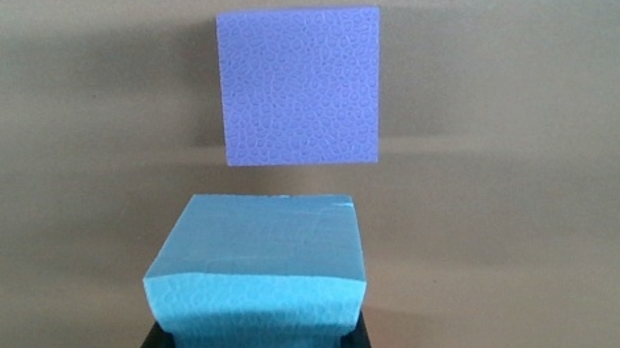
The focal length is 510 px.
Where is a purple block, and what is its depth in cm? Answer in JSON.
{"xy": [298, 67], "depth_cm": 18.2}
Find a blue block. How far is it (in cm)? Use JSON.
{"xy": [255, 281], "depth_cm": 13.5}
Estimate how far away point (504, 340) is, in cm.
28.7
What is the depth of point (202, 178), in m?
0.264
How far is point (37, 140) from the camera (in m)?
0.262
